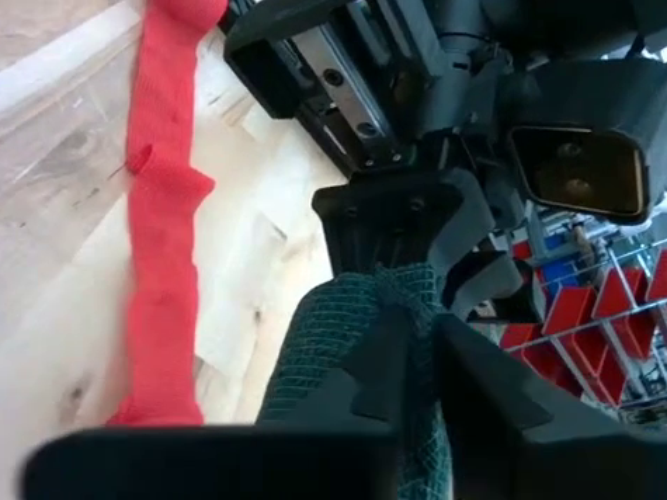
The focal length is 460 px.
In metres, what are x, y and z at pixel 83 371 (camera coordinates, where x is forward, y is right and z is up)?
(0.242, -0.126, -0.062)

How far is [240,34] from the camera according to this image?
0.126m

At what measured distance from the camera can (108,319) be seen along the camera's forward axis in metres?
0.263

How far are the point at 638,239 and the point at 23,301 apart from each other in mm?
3404

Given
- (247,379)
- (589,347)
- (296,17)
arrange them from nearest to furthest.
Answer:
(296,17) < (247,379) < (589,347)

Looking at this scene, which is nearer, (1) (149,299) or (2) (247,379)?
(1) (149,299)

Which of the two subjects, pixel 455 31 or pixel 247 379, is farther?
pixel 247 379

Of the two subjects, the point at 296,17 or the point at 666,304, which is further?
the point at 666,304

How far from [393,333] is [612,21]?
0.162 m

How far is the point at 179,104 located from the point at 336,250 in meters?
0.267

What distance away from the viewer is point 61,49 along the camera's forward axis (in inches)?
12.04

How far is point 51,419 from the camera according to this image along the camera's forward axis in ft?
0.730

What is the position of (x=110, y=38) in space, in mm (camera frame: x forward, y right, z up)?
(343, -160, 153)

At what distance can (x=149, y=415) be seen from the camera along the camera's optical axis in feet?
0.815

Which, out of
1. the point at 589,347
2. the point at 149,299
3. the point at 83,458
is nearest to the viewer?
the point at 83,458

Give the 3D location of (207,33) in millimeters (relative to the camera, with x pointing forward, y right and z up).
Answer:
(443, -119, 206)

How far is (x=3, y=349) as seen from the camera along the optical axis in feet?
0.718

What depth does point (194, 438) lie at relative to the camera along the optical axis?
3.6 cm

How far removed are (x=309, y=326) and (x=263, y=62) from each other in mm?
76

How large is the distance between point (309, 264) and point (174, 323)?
171mm

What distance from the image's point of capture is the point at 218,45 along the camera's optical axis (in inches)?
17.77

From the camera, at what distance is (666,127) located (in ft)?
0.468

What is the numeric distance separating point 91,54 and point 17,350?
0.208 meters
